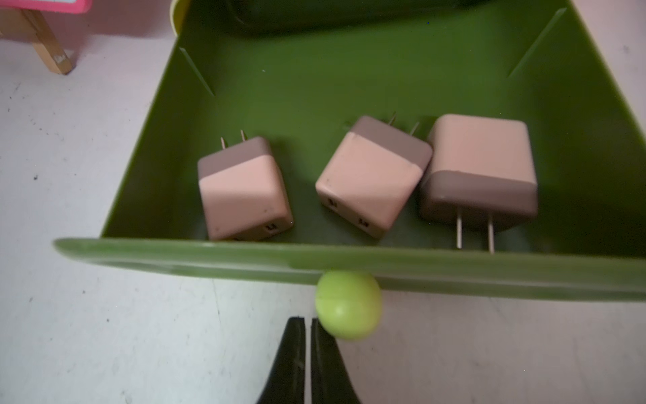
Estimate how far from the lens the point at (x=80, y=271) is. [inches] Return JSON. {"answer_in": 5.5}
the depth at the point at (x=394, y=349)? [inches] Return JSON. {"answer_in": 4.2}
Note to self: check how much farther the point at (x=121, y=31) is from the camera than the point at (x=483, y=317). [inches] Return JSON. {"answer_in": 5.3}
What is the distance between the camera and the point at (x=497, y=160)? [inches] Return JSON. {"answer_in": 3.8}
